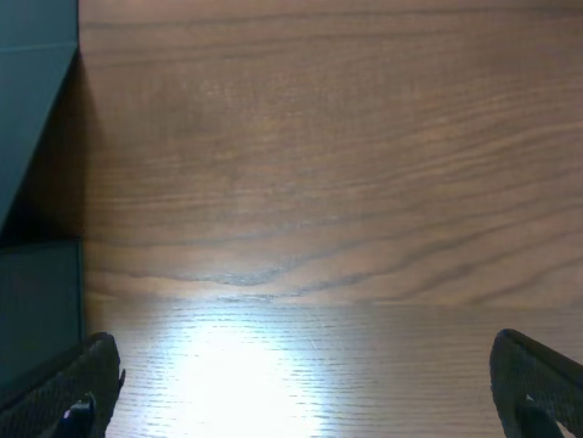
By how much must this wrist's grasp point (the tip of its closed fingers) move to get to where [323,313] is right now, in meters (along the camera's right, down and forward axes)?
(0.023, 0.037, 0.205)

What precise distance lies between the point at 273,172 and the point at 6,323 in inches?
8.71

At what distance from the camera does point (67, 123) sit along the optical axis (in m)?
0.342

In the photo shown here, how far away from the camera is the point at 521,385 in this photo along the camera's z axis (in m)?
0.081

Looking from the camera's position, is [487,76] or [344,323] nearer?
[487,76]

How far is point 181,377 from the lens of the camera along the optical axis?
1.093ft

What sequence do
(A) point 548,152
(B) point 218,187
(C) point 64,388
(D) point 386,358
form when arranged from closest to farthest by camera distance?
(C) point 64,388 → (A) point 548,152 → (D) point 386,358 → (B) point 218,187

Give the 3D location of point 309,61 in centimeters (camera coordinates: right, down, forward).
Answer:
(1.3, -11.6, 28.9)

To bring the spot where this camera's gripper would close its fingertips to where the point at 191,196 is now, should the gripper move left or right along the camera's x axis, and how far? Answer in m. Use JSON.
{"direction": "left", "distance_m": 0.082}

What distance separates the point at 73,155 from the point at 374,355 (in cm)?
30.0

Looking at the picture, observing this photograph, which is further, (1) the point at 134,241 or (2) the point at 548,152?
(1) the point at 134,241

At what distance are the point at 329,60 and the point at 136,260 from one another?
225 mm

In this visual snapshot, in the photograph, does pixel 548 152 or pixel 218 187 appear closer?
pixel 548 152

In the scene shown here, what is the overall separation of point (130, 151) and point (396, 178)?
21.6cm

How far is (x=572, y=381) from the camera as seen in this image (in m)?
0.067

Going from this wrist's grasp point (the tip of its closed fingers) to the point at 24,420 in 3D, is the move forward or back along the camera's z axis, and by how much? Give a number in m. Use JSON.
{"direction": "back", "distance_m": 0.030}

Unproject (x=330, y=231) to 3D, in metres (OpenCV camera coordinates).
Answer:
(0.030, 0.009, 0.294)

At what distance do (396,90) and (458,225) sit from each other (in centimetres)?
10.4

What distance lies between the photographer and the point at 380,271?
0.943 ft

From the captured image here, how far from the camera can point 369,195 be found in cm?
28.6

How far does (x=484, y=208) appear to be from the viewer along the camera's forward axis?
268 mm

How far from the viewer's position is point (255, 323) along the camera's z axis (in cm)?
31.4

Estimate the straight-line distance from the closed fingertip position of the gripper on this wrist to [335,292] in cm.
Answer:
20.5

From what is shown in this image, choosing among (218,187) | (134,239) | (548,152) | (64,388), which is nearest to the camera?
(64,388)

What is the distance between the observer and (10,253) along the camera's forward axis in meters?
0.285

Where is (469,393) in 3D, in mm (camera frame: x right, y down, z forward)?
(128, 125, 279)

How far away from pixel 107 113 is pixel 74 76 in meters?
0.046
